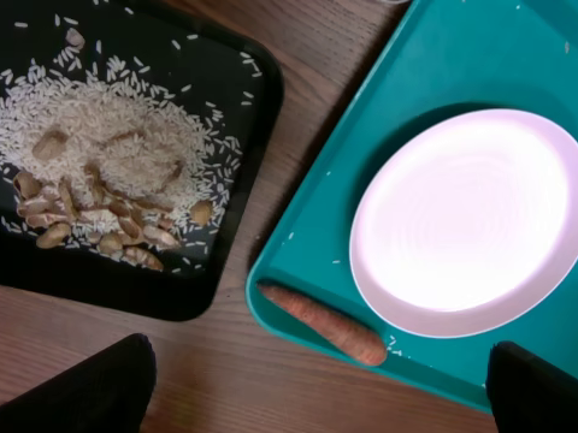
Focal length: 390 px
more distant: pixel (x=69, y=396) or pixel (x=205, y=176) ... pixel (x=205, y=176)
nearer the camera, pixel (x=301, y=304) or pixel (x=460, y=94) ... pixel (x=460, y=94)
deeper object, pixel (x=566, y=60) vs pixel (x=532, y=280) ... pixel (x=532, y=280)
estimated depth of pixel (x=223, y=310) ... 31.9 cm
